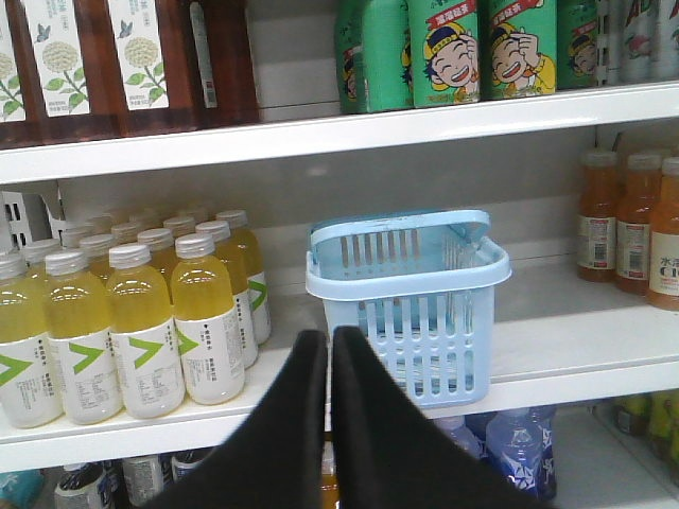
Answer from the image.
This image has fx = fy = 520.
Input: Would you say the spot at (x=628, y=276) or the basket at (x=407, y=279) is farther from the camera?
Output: the spot at (x=628, y=276)
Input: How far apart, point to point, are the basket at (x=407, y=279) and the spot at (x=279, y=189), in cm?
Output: 43.1 cm
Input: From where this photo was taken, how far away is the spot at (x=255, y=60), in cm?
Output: 78.9 cm
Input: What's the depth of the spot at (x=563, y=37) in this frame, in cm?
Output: 75.2 cm
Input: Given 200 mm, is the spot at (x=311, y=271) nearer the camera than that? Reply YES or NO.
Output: NO
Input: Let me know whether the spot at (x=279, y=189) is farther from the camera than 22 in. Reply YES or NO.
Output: YES
